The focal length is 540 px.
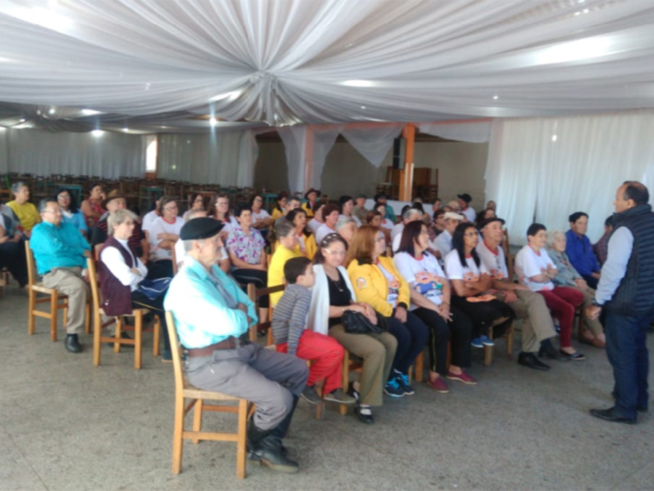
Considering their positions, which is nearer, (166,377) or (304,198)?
(166,377)

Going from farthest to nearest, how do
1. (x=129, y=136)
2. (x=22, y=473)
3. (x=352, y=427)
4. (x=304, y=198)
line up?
(x=129, y=136)
(x=304, y=198)
(x=352, y=427)
(x=22, y=473)

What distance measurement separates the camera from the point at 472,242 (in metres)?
4.03

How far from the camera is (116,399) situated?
3177 mm

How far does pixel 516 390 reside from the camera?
3584 millimetres

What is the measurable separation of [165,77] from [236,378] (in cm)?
400

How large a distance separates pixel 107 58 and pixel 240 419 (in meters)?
3.66

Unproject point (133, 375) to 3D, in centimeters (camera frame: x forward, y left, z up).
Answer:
(356, 126, -84)

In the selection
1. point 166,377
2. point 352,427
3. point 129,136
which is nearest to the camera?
point 352,427

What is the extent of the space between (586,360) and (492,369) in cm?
86

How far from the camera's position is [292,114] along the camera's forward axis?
340 inches

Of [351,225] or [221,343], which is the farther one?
[351,225]

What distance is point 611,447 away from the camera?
2865 millimetres

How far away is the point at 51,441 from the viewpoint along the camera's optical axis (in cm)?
268

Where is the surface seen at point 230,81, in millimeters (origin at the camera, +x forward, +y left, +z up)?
(5541, 974, 1663)

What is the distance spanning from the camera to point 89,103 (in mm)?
7140

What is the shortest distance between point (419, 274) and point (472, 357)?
959 mm

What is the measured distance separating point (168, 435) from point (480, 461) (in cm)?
157

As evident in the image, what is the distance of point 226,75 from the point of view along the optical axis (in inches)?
209

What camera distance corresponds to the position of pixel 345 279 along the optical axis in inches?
130

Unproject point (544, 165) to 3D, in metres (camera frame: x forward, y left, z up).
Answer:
(9.52, -3.83, 1.41)

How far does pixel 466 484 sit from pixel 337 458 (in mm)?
611
